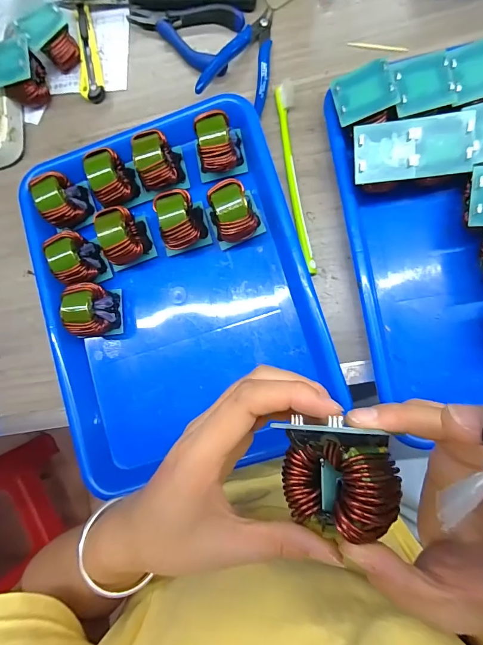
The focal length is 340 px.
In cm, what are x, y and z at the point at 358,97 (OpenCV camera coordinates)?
(9.7, -18.7, 28.6)

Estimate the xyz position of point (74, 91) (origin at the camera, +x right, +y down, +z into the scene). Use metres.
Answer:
(-0.187, -0.259, 0.384)

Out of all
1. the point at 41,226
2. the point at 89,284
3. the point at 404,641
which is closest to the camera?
the point at 404,641

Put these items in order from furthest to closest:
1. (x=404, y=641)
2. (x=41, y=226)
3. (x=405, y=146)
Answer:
(x=41, y=226) → (x=405, y=146) → (x=404, y=641)

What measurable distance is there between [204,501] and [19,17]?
471mm

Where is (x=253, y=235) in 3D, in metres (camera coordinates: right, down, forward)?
(0.012, -0.084, 0.329)

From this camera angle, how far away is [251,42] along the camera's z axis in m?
0.356

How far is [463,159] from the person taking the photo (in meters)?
0.272

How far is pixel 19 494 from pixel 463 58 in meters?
1.197

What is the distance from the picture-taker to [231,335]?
0.327 meters

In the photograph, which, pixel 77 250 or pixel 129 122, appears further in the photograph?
pixel 129 122

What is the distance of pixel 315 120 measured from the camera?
0.339 metres

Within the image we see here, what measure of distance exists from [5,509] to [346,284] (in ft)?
4.566

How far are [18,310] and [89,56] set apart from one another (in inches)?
11.29

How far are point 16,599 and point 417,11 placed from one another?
57.5 cm

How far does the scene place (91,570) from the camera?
0.215 meters

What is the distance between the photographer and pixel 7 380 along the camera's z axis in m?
0.358

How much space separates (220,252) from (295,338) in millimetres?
111

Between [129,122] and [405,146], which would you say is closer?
[405,146]

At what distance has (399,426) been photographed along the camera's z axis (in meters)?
0.142

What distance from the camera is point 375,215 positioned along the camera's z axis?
0.317 metres

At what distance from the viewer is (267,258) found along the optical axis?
1.083 ft
